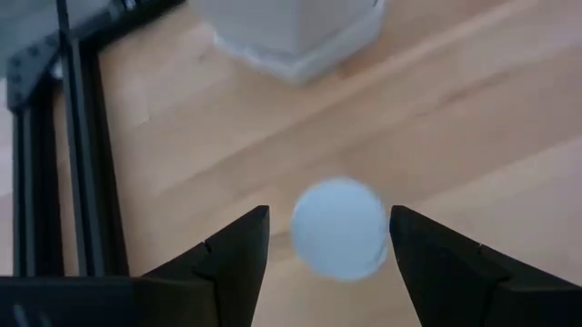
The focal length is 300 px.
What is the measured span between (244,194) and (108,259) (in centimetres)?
9.6

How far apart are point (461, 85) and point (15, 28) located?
1.286 ft

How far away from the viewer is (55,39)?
0.25 m

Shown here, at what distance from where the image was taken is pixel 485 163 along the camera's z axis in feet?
0.53

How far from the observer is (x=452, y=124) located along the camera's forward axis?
0.563 ft

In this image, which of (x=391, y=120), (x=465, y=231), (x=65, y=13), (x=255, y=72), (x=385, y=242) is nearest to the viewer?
(x=385, y=242)

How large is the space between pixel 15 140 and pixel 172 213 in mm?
144

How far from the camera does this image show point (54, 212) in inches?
8.47

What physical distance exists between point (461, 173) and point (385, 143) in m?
0.04

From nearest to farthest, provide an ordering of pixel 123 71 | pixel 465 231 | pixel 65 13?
1. pixel 465 231
2. pixel 123 71
3. pixel 65 13

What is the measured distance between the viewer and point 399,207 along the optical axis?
0.10 metres

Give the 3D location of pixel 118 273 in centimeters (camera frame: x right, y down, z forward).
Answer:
(-11.2, 6.9, 18.7)

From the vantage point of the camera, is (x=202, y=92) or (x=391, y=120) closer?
(x=391, y=120)

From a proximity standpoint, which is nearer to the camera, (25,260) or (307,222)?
(307,222)

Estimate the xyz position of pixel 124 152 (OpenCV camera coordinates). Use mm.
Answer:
(-128, -11, 221)

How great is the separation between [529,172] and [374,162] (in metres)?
0.08

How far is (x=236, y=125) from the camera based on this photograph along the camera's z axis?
0.20m

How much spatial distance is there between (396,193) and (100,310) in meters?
0.16

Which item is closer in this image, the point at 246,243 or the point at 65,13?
the point at 246,243

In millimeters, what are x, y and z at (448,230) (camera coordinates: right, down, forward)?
(43, 17, 81)

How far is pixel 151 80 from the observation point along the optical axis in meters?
0.23

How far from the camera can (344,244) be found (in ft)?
0.34

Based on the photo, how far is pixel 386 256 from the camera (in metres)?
0.16
